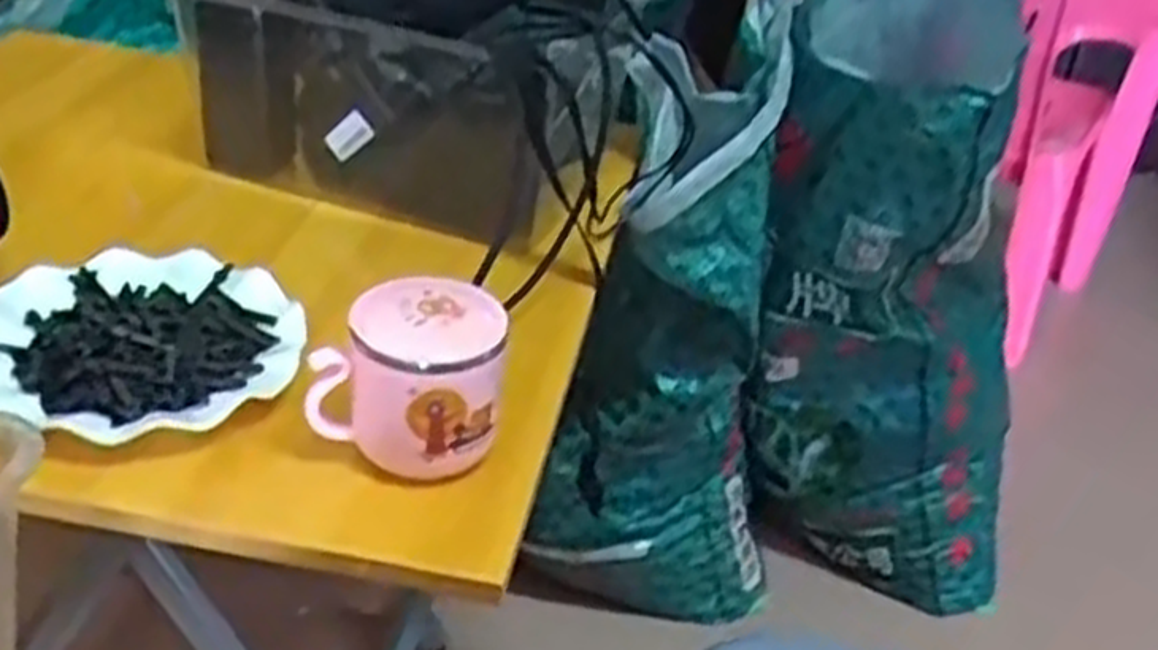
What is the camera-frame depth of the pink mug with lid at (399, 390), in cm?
64.3
